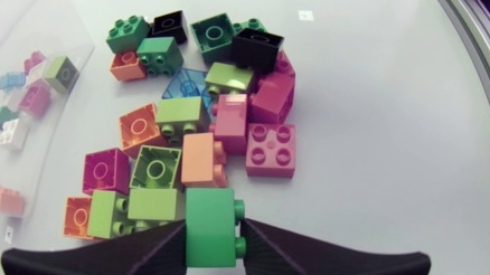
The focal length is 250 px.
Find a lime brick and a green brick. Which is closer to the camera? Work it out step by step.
Lime brick: at (152, 207), depth: about 14.6 cm
Green brick: at (210, 226), depth: about 9.9 cm
Comparison: 9.9 < 14.6
Closer: green brick
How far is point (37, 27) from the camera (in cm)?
17.4
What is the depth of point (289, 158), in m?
0.151
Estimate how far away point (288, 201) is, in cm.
16.2
